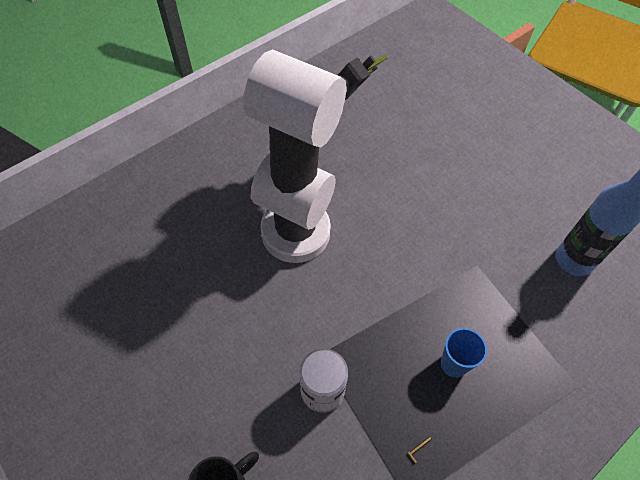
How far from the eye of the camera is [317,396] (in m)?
0.81

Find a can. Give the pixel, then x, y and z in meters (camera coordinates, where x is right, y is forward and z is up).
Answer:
(323, 380), at (0.005, 0.813, -0.211)

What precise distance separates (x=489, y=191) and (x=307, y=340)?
0.50 meters

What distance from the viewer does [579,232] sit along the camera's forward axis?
959 millimetres

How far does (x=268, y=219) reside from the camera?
3.440 ft

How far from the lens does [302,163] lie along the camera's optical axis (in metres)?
0.84

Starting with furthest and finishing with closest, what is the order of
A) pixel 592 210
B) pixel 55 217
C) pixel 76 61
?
pixel 76 61 > pixel 55 217 > pixel 592 210

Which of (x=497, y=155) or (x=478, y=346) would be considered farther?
(x=497, y=155)

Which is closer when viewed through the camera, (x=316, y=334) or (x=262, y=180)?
(x=262, y=180)

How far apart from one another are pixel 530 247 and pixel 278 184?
523mm

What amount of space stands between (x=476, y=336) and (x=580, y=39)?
1.66 metres

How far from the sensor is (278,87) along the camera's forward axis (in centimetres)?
73.4

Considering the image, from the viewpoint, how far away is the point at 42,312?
98.3cm

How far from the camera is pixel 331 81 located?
728 millimetres

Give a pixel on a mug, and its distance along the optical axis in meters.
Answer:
(223, 469), 0.849 meters

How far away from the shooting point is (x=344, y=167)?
3.803ft

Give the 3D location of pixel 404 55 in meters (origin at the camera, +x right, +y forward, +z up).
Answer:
(0.209, 1.338, 0.455)

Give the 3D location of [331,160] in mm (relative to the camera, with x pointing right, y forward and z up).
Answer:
(25, 1168, 171)

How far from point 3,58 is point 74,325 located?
7.329 ft
